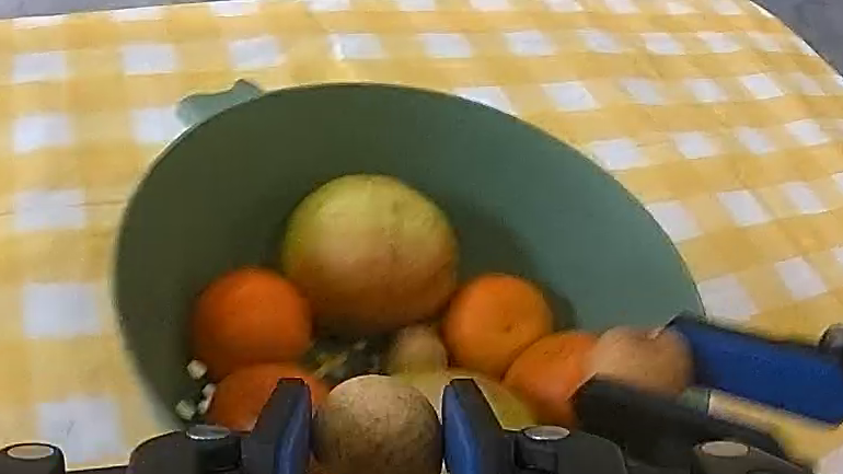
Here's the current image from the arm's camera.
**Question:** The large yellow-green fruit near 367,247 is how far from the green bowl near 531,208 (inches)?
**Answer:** 3.1 in

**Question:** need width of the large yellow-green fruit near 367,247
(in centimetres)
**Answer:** 6.7 cm

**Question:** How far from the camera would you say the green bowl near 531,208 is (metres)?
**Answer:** 0.337 m

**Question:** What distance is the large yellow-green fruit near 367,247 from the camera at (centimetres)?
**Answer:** 29.7 cm

